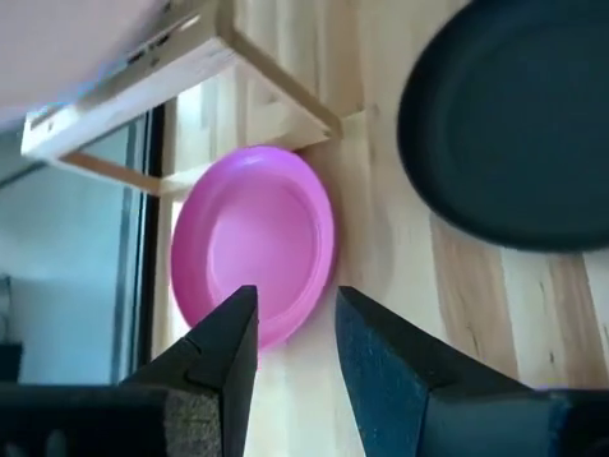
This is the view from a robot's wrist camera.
Break down the path from the hand to the black plate located at [535, 114] into its three gripper-frame parts. I need it in cm. No need to be exact. Don't use digits.
Answer:
Right: seventeen centimetres, then up: four centimetres, then forward: nineteen centimetres
Relative to where the hand is now, is the matte pale pink plate located at [254, 234] left or right?
Answer:
Left
remaining gripper advance to the matte pale pink plate located at [254, 234] (cm)? No need to be exact. Don't use digits.
Answer:
Twenty-nine centimetres
